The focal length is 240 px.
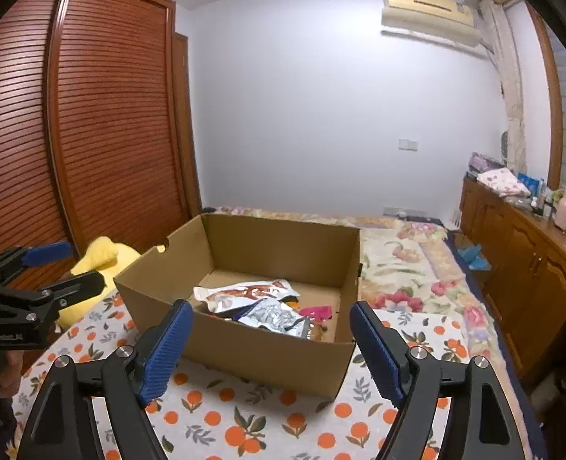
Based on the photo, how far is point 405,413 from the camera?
46 mm

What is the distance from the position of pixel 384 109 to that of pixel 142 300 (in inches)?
79.29

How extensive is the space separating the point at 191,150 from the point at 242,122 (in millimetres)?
554

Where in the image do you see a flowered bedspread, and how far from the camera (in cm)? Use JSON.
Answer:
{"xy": [406, 268], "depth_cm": 92.3}

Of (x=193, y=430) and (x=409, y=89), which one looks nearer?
(x=193, y=430)

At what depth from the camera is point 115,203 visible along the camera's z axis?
816 millimetres

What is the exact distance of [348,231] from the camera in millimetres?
381

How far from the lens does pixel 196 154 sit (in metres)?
2.226

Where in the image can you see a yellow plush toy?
(101,268)

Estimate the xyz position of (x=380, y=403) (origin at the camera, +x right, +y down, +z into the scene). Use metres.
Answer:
(0.122, 0.207, 0.218)

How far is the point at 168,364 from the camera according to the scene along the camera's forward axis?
0.238ft

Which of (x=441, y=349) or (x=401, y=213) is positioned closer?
(x=441, y=349)

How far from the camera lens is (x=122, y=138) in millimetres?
798

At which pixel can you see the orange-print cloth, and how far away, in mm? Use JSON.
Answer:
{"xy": [237, 428], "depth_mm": 198}

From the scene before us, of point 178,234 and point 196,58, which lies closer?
point 178,234

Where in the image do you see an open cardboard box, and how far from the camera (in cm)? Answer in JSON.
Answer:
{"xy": [261, 358], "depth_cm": 22.0}

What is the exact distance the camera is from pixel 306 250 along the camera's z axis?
41.7cm

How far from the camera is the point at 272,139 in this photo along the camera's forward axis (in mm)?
1994

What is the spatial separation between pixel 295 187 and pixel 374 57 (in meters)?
1.364

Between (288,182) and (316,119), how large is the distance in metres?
0.610

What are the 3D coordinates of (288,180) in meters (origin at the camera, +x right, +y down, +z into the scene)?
(0.050, -0.438, 2.121)
